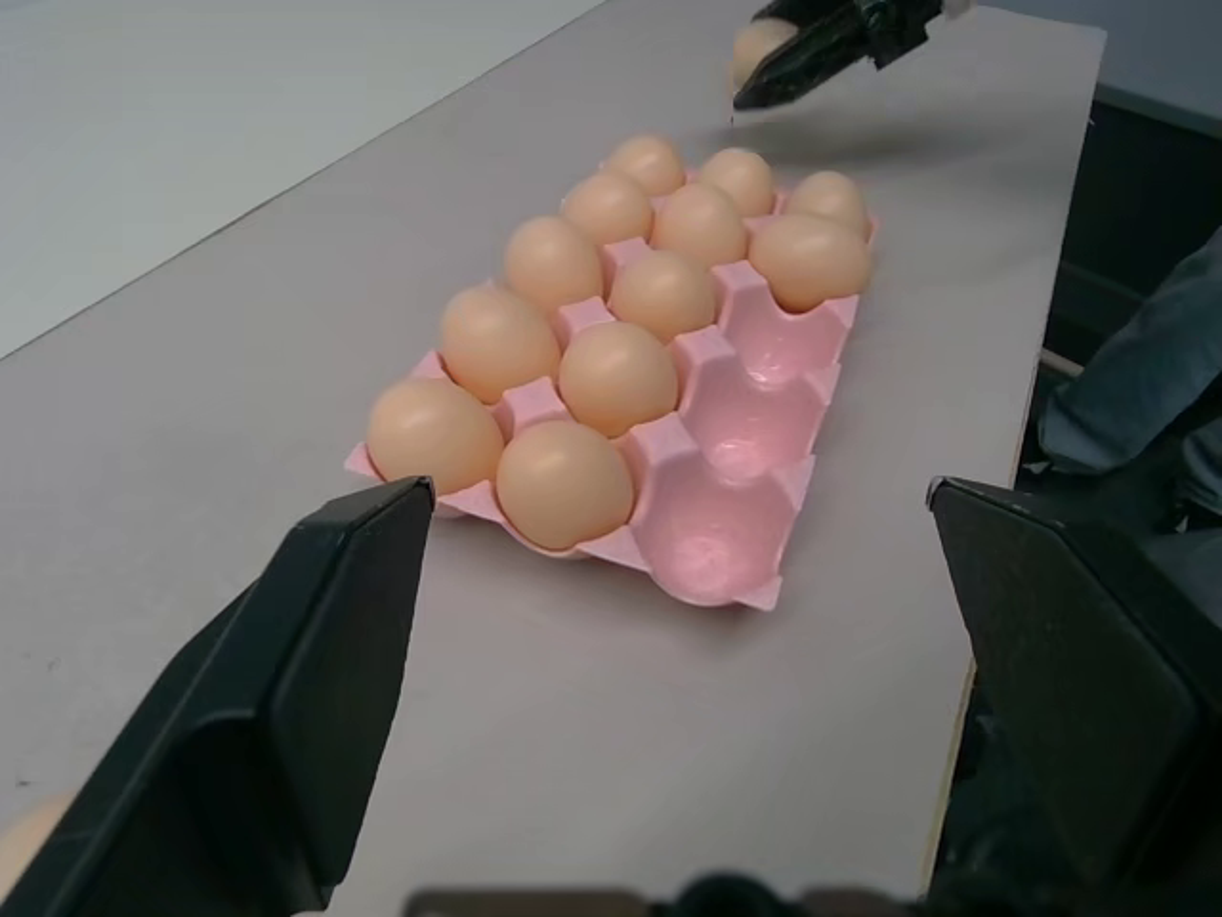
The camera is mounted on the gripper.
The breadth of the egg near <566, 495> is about 4 cm.
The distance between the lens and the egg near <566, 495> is 21 cm.
